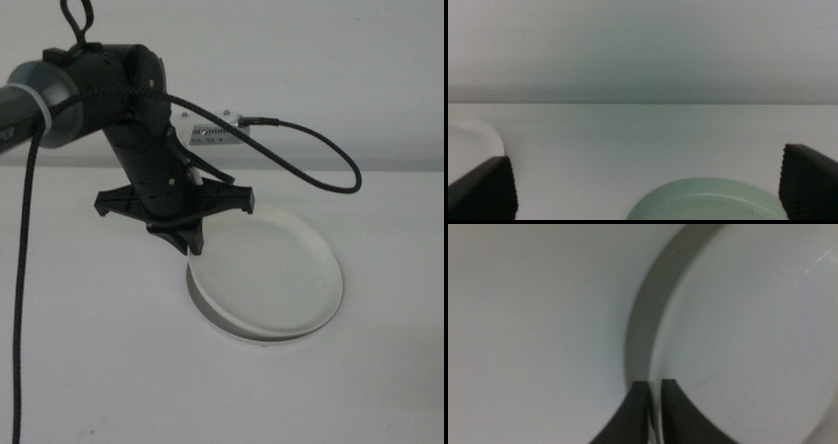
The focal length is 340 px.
For a straight-on approach to the green bowl near (712, 203), what lateral and vertical repositioning does the gripper need first?
Options: 8.2 cm left, 18.3 cm up | 8.2 cm left, 18.3 cm down | 8.2 cm right, 18.3 cm down | 8.2 cm right, 18.3 cm up
8.2 cm right, 18.3 cm down
Robot self-check: advance 10 cm in gripper direction; still short of the green bowl near (712, 203)?
Options: Yes | No
Yes
